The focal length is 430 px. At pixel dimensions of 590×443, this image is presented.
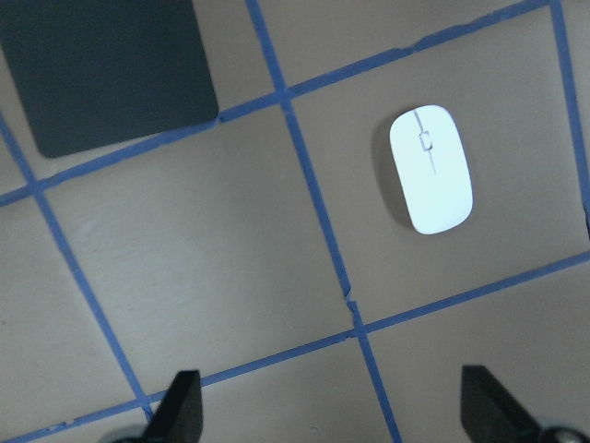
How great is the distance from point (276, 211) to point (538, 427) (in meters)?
0.30

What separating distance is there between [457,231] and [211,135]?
0.24 metres

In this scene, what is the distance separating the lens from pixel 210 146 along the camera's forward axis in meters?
0.38

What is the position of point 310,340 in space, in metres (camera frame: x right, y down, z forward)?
(0.013, 0.120, 0.435)

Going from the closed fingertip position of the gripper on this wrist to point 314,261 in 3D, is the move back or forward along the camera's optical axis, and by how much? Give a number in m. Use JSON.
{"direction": "forward", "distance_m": 0.252}

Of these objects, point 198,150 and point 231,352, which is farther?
point 231,352

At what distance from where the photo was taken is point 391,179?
0.39 meters

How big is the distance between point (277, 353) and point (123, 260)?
0.18 metres

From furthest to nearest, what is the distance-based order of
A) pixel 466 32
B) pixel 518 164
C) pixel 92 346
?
pixel 92 346, pixel 518 164, pixel 466 32

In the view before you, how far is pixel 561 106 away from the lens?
0.38 meters

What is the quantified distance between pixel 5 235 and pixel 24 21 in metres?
0.19

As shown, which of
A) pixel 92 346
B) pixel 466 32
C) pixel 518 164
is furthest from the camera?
pixel 92 346

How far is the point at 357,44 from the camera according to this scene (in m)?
0.36

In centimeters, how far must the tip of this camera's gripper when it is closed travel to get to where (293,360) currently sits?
29.3

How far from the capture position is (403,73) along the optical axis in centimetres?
36.7

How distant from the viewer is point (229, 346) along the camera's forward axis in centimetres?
43.5

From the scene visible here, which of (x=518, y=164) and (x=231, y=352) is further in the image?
(x=231, y=352)

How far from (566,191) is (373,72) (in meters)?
0.21

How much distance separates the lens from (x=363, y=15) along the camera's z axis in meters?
0.35

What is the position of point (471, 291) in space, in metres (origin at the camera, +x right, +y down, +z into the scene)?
(0.172, 0.069, 0.423)

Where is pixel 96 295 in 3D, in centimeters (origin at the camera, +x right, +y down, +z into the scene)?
(-19.5, 7.2, 41.7)

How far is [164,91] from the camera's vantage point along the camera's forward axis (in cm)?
36.7

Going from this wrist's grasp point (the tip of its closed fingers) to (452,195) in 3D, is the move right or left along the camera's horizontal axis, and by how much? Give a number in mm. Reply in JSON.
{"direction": "right", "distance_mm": 125}

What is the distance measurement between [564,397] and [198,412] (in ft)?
1.54

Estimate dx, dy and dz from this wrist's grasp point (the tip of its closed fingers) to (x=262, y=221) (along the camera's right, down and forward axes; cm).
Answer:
(-4.4, -5.8, 24.0)

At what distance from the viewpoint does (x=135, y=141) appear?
0.38 metres

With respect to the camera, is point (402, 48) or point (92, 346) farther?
point (92, 346)
